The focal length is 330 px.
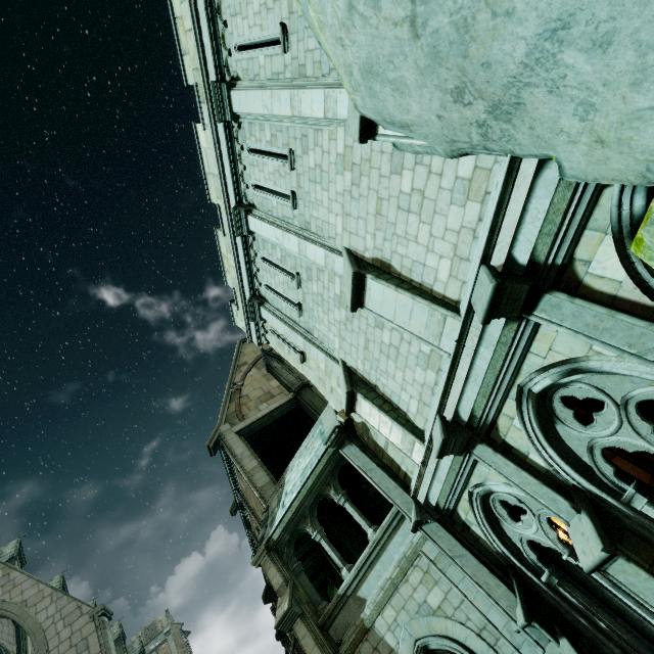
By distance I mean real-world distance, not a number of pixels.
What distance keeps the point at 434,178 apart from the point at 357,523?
13.7m

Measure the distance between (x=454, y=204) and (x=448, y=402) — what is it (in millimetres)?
3522

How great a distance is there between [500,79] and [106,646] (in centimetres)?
2048

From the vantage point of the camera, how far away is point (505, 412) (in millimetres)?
5750

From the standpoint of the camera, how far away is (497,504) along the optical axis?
23.4 ft

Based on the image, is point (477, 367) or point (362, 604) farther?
point (362, 604)

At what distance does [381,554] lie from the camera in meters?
8.95

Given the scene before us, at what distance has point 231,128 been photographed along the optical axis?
9.53 meters

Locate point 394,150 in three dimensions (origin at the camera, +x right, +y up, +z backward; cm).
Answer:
(115, 299, -555)

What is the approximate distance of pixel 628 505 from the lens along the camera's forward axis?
4906 mm

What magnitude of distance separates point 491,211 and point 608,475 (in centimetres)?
449

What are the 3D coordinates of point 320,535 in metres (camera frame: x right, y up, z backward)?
(-0.21, -6.48, -10.14)

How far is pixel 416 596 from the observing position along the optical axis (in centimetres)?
804

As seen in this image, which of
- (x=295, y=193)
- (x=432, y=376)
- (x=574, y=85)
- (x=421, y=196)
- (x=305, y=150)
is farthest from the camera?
(x=295, y=193)

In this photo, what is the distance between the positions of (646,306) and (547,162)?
2000mm

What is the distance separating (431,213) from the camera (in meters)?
5.38

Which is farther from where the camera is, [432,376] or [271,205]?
[271,205]

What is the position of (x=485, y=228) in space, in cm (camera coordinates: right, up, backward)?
(218, 135, -448)

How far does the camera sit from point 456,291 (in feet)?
18.1

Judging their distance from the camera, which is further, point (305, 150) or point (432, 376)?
point (305, 150)

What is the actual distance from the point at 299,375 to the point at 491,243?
563 inches

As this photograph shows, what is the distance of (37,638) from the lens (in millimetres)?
12953

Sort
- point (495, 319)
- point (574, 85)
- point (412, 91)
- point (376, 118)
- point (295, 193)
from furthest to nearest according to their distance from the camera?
point (295, 193) → point (495, 319) → point (376, 118) → point (412, 91) → point (574, 85)
